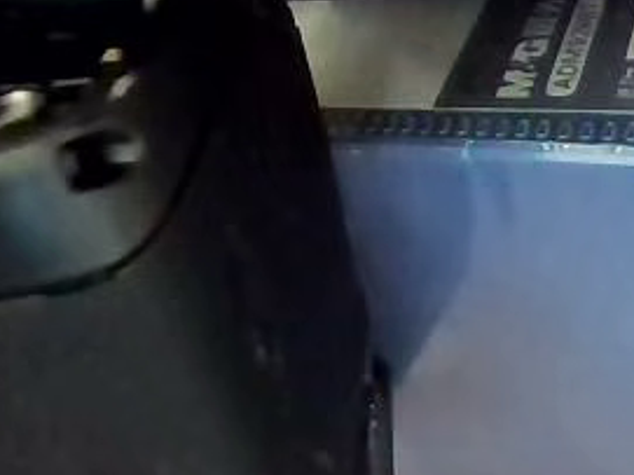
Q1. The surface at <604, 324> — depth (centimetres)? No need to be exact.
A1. 8 centimetres

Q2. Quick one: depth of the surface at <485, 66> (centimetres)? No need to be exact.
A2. 8 centimetres

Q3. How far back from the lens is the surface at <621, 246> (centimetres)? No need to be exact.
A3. 8 centimetres

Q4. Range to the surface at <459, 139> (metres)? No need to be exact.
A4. 0.08 metres

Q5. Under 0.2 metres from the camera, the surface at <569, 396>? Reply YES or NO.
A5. YES

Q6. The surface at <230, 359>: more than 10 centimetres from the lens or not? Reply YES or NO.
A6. NO

